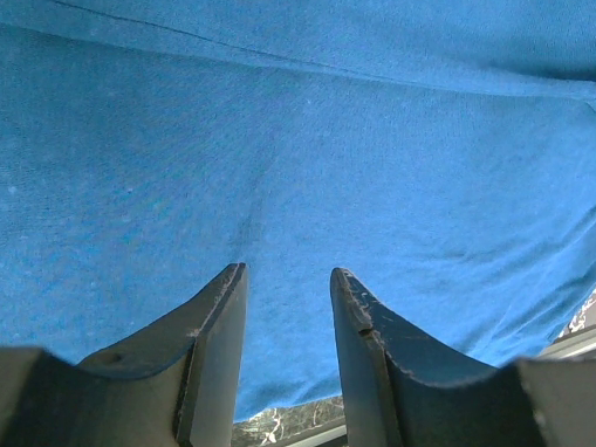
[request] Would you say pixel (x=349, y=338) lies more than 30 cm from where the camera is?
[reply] nope
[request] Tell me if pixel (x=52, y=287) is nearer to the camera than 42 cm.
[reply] yep
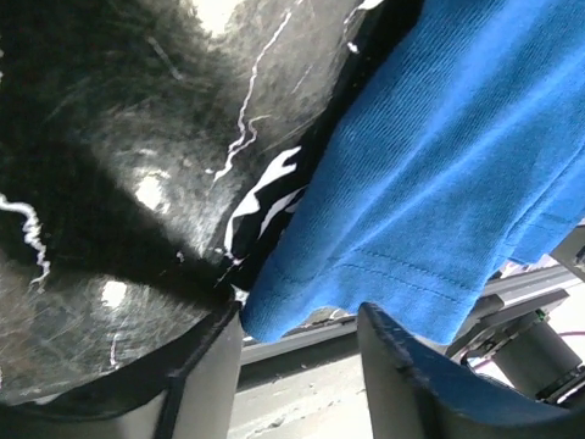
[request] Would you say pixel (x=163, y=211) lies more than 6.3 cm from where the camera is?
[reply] yep
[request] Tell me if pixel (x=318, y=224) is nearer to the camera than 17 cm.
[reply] yep
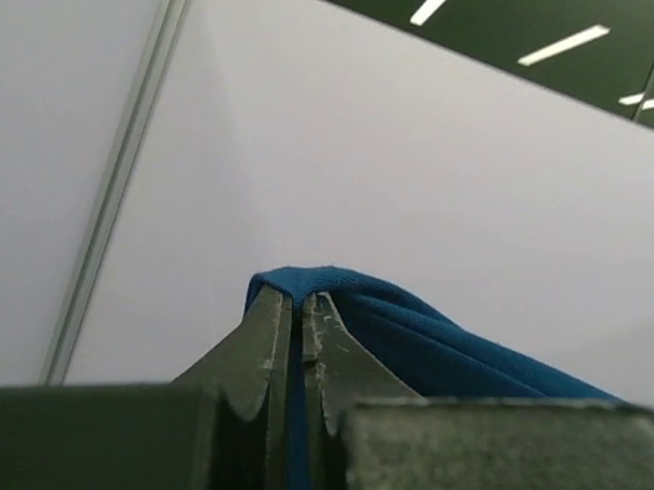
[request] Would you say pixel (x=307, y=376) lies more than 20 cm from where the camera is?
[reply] nope
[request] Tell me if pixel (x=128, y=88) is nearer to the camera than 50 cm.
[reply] nope
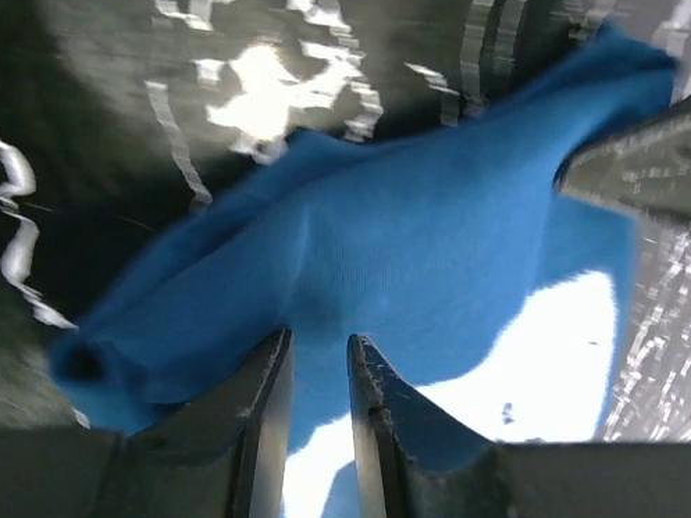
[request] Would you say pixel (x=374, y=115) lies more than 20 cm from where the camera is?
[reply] nope
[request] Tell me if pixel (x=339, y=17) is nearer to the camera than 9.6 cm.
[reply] nope
